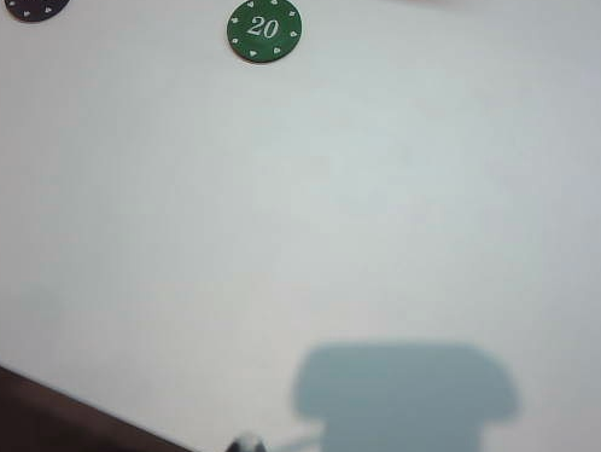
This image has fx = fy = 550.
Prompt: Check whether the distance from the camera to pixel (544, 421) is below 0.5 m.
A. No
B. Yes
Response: B

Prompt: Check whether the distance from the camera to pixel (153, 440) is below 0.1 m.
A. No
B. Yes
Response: A

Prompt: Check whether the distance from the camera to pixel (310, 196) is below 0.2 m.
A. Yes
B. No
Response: B

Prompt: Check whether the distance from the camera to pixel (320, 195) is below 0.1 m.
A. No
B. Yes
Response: A

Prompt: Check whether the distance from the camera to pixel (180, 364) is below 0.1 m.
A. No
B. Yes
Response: A

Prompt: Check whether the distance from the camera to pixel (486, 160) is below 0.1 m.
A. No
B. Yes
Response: A

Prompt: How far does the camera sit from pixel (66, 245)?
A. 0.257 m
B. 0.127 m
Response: A

